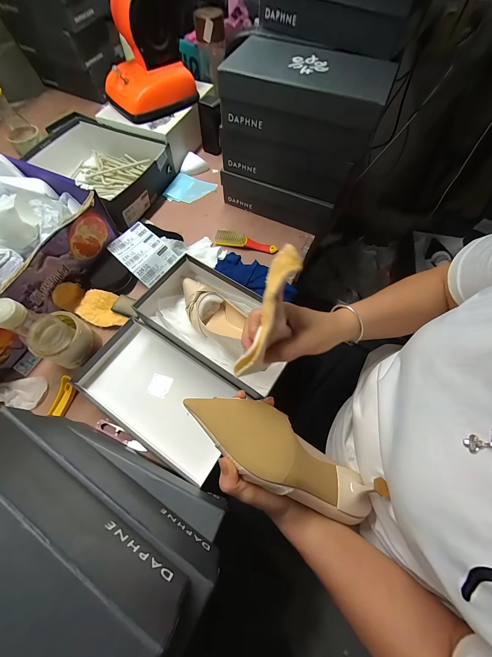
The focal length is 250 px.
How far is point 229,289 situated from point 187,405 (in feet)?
0.927

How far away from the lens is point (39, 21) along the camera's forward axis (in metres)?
0.708

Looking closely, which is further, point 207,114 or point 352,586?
point 207,114

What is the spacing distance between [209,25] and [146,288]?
696mm

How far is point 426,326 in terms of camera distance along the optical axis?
0.279 meters

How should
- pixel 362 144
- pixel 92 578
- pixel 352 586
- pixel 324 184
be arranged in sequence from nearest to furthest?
pixel 92 578, pixel 352 586, pixel 362 144, pixel 324 184

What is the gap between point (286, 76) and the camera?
0.415m

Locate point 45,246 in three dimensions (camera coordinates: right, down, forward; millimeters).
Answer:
(-363, -148, 447)

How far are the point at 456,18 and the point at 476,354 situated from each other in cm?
88.6

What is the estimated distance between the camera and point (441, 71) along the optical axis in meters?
0.598

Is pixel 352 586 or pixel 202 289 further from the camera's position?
pixel 202 289

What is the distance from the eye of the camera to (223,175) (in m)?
0.621

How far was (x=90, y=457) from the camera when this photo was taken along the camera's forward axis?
0.314 metres

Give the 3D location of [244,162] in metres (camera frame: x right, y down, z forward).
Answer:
(-0.003, -0.383, 0.568)

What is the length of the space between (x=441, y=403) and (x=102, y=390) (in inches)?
20.43

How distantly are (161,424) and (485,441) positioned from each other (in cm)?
44.2

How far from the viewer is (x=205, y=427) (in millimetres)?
279

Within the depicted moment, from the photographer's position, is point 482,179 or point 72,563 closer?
point 72,563

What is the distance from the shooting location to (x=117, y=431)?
0.446 meters

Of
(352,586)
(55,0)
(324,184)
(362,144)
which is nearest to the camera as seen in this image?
(352,586)

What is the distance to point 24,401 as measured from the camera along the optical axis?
1.513ft

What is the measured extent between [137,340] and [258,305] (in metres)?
0.264

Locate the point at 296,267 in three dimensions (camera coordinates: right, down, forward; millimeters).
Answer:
(49, -60, 241)
